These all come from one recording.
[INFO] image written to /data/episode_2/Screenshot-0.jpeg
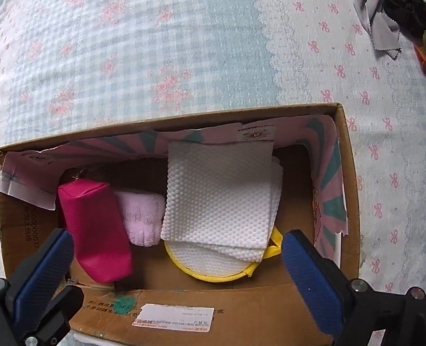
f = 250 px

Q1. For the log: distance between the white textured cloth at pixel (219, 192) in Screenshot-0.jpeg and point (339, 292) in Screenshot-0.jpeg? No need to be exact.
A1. 0.15 m.

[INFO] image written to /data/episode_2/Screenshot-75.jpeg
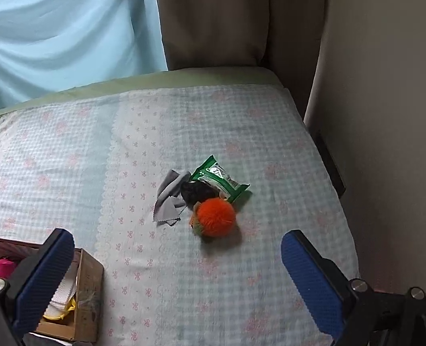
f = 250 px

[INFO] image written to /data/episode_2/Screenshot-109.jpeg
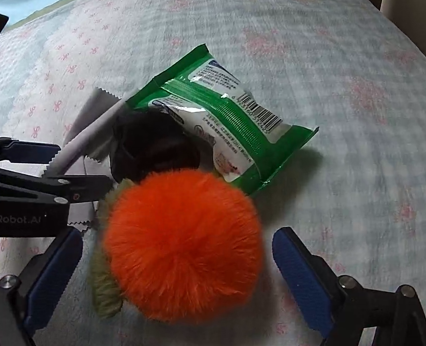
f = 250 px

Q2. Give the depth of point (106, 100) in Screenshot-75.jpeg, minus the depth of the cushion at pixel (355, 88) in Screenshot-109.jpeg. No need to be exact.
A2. 0.56 m.

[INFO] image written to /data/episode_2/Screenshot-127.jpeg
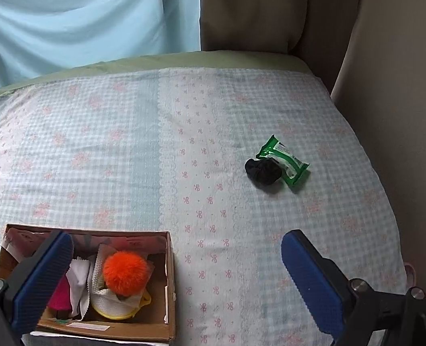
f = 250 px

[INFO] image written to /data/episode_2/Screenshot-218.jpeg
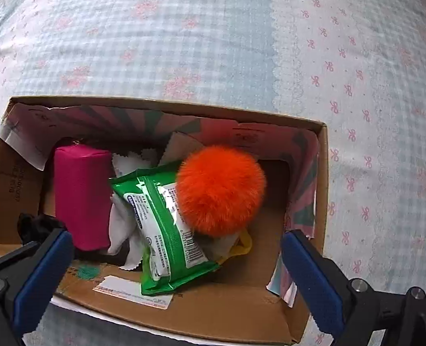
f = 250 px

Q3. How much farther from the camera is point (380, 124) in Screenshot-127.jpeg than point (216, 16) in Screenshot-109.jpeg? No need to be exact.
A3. 0.43 m.

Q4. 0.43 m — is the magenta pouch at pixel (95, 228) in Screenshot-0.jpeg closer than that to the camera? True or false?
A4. True.

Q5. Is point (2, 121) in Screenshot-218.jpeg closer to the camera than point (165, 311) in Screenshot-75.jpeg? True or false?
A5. True.

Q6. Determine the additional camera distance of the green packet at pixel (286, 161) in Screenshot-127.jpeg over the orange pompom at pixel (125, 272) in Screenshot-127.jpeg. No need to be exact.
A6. 0.18 m.

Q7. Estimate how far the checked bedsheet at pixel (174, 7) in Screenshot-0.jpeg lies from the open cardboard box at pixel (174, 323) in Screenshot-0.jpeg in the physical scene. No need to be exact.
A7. 0.35 m.

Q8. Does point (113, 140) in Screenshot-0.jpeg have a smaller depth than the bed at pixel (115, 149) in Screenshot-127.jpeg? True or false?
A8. True.

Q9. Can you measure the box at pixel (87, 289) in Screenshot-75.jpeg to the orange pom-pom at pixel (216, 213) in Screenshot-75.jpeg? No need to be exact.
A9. 0.27 m.

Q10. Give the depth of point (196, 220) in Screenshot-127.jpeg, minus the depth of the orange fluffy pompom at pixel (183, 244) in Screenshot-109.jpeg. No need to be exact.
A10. 0.39 m.

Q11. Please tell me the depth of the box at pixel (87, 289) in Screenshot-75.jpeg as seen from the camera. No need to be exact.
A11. 0.35 m.

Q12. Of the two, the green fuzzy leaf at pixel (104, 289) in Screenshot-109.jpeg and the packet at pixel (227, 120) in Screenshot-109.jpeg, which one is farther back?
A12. The packet.

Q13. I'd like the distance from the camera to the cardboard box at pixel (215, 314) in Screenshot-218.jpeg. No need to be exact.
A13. 0.17 m.

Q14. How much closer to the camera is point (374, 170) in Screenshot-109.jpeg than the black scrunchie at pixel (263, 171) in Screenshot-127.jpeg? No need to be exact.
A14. 0.36 m.

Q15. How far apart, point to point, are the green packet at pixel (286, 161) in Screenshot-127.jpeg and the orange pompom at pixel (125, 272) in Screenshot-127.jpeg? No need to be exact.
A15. 0.38 m.

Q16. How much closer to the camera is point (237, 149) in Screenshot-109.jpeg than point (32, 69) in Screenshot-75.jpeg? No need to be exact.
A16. 0.76 m.

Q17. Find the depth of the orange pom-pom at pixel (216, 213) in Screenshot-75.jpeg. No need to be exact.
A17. 0.44 m.

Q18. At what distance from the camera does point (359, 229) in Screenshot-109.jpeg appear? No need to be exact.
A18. 0.13 m.

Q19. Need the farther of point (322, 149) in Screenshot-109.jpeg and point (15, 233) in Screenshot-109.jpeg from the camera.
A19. Point (322, 149) in Screenshot-109.jpeg.

